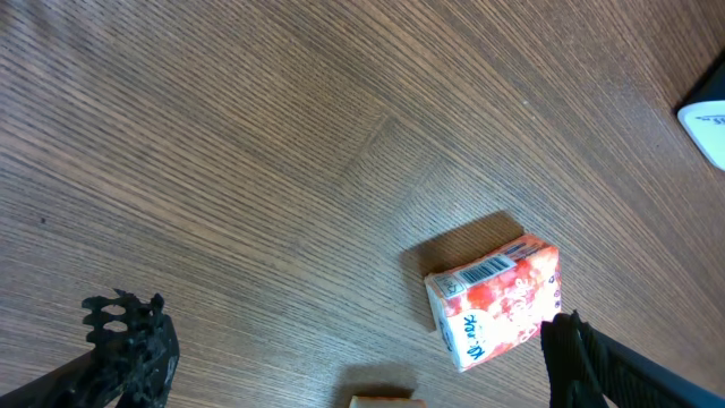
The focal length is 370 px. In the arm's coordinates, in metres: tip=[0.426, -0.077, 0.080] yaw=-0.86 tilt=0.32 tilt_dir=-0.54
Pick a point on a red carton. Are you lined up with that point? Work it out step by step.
Red carton: at (497, 300)
Where the gripper would land: (305, 210)
Offset right in the picture ≈ 0.095 m
Offset up in the picture ≈ -0.050 m
Picture right, in the arm's axes = (cos(yaw), sin(yaw)) = (cos(-0.86), sin(-0.86)) = (0.652, -0.758)
Picture up, in the arm's axes = (-sin(yaw), cos(yaw)) = (0.758, 0.652)
Move = offset right · picture right + offset up · picture up = 0.095 · (0.652, -0.758) + (-0.050) · (0.758, 0.652) = (0.024, -0.105) m
New position = tip + move = (0.426, -0.077) + (0.024, -0.105) = (0.450, -0.182) m
Length of the move = √(0.024² + (-0.105)²) = 0.108 m
Lined up (within 0.02 m)? 0.108 ≥ 0.02, so no
